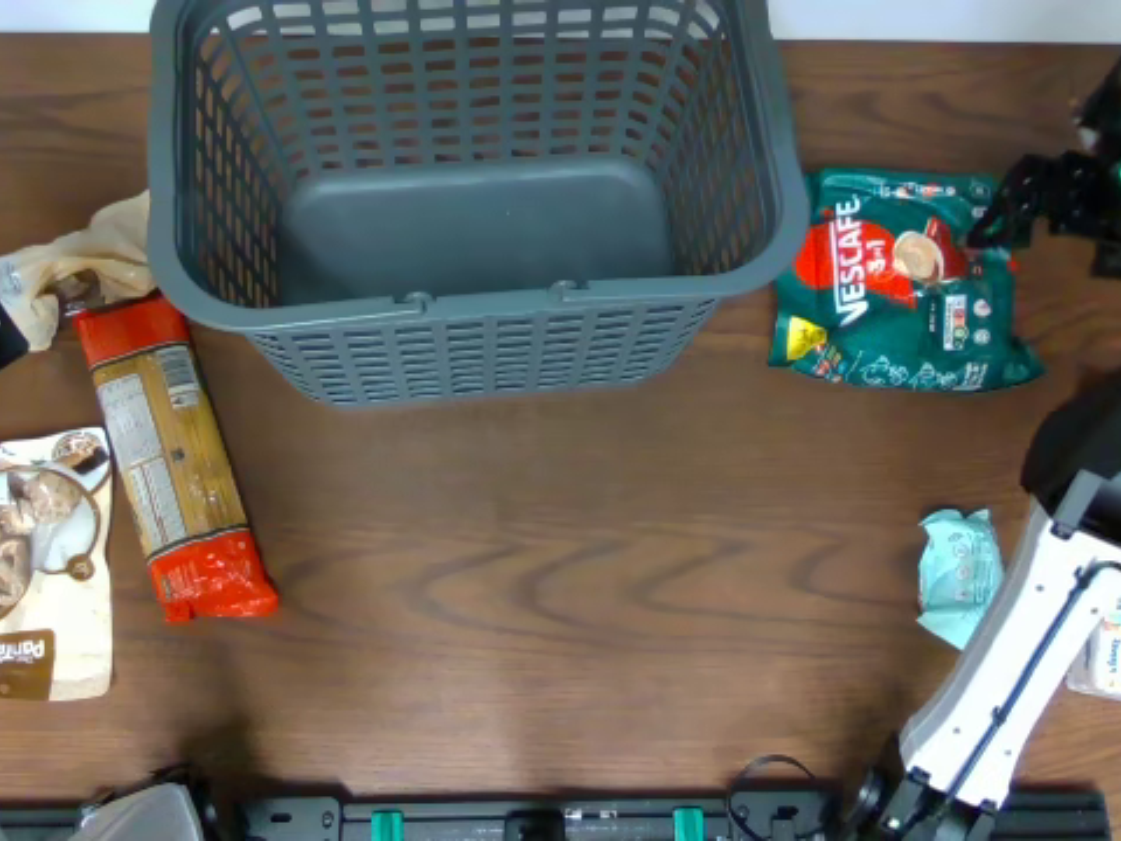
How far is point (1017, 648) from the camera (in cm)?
64.9
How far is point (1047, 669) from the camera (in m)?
0.65
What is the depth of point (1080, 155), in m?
0.78
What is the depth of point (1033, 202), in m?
0.78
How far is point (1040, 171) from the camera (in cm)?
79.1
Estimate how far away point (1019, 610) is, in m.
0.65
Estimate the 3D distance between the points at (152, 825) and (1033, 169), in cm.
75.0
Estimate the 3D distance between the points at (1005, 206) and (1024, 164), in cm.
4.6
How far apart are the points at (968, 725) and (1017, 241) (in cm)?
35.5
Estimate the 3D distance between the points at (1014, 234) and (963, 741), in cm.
36.7
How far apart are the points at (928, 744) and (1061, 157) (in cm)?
43.0
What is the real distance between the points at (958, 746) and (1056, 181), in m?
0.41
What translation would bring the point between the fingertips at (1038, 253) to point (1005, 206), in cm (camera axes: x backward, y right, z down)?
3.9, -4.5, -3.0
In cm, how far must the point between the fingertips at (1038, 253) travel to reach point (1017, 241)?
9.7
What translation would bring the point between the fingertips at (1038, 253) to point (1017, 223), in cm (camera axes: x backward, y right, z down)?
8.2, -5.6, -1.0
